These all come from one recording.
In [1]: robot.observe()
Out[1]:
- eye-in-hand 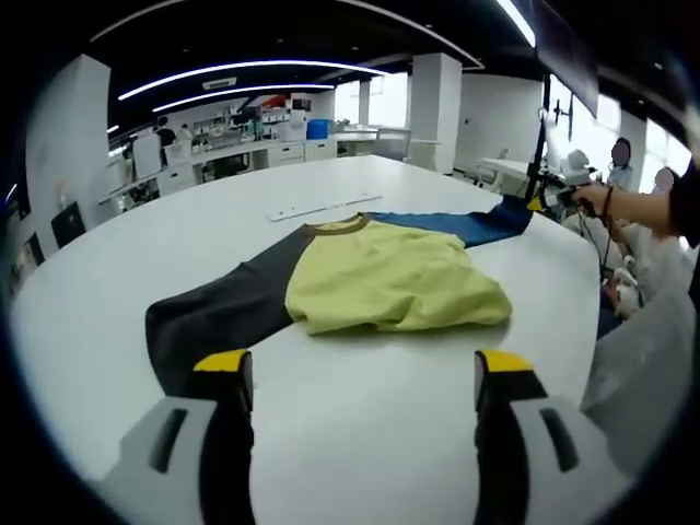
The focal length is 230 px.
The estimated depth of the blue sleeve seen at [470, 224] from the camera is 0.470 meters.
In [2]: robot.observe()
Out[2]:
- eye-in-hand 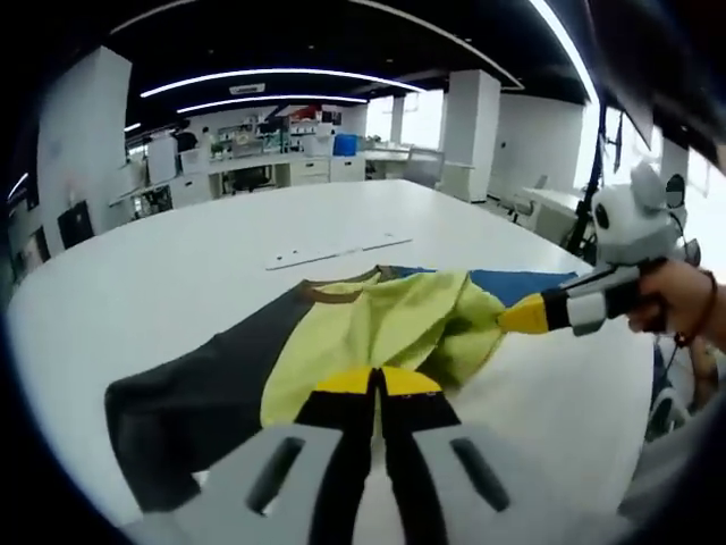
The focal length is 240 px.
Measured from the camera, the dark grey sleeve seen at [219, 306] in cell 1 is 0.239 meters away.
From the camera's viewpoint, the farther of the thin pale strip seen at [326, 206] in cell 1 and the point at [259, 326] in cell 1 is the thin pale strip seen at [326, 206] in cell 1.
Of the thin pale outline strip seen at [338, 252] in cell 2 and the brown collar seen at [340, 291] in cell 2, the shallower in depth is the brown collar.
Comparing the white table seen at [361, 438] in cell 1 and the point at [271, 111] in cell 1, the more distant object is the point at [271, 111] in cell 1.
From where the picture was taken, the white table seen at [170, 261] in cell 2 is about 0.360 meters away.
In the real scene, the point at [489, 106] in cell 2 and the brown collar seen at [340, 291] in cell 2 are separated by 4.813 meters, point to point.
